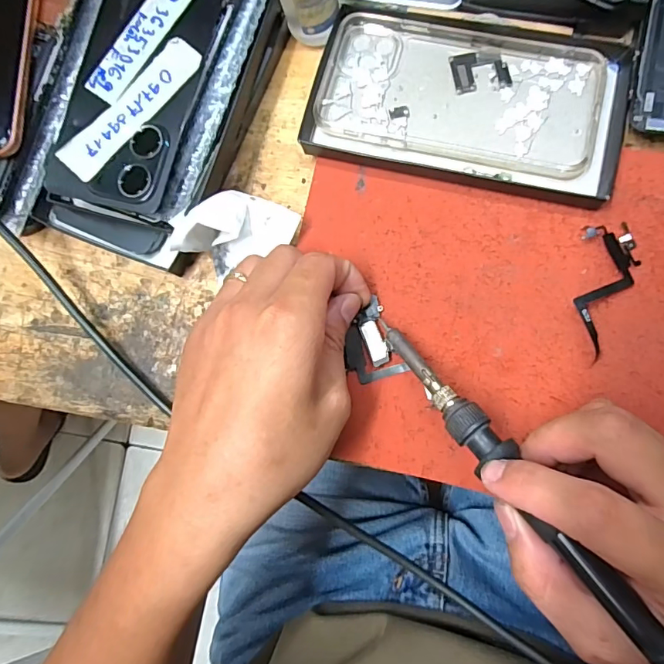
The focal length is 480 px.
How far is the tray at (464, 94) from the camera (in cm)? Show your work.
Endpoints: (316, 73), (624, 132)
True span: about 18.5 cm
Apparent span = sqrt((624 - 316)^2 + (132 - 73)^2) = 314 px
Depth = focal length * true span / apparent span = 480 * 18.5 / 314 = 28.3 cm
